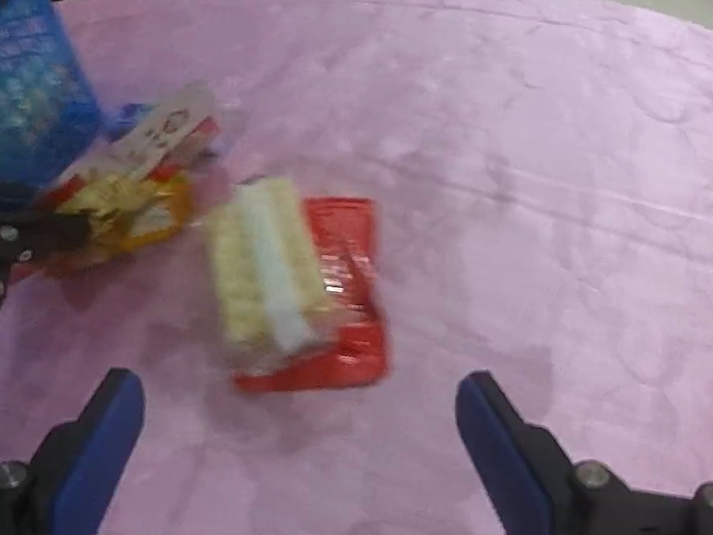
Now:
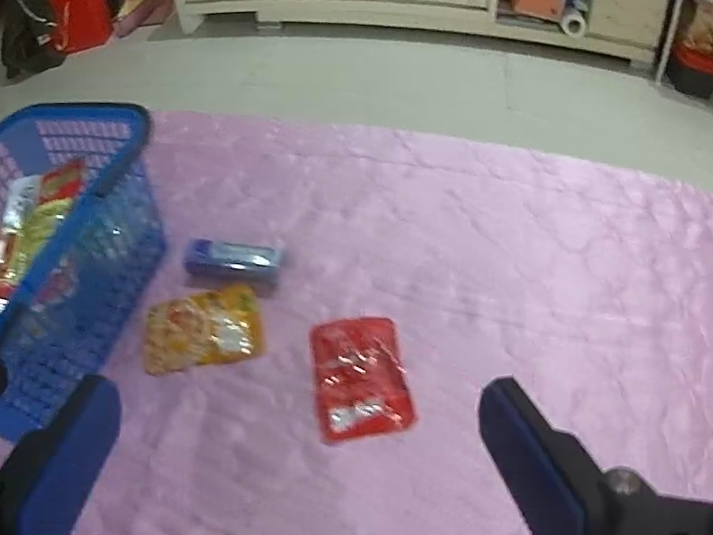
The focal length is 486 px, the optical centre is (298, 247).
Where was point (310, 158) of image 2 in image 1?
[297, 8]
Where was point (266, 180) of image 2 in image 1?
[236, 36]
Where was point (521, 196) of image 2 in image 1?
[584, 45]
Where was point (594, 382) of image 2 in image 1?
[700, 325]
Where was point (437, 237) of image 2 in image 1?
[457, 88]
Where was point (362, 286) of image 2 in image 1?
[337, 153]
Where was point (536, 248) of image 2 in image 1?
[607, 109]
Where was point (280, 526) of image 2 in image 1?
[151, 511]
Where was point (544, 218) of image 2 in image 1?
[617, 74]
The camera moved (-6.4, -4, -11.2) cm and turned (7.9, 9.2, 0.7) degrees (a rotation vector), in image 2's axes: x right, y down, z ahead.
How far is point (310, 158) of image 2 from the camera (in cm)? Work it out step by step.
Match in image 1: (297, 8)
Lens distortion: too large to triangulate
Depth by eye ≈ 43.2 cm
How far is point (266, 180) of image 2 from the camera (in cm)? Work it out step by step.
Match in image 1: (236, 36)
Lens distortion: too large to triangulate
Depth by eye ≈ 42.0 cm
